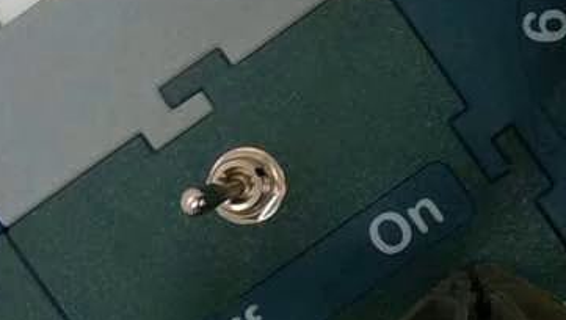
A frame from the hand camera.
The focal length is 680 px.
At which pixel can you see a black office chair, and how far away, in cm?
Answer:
I can't spot any black office chair.
What distance separates point (x=160, y=90) from point (x=257, y=137) in cm?
Answer:
2.4 centimetres
Are the camera and point (x=13, y=192) separated by more than 21 centimetres? Write 1 for yes and 0 for no.
Answer:
0
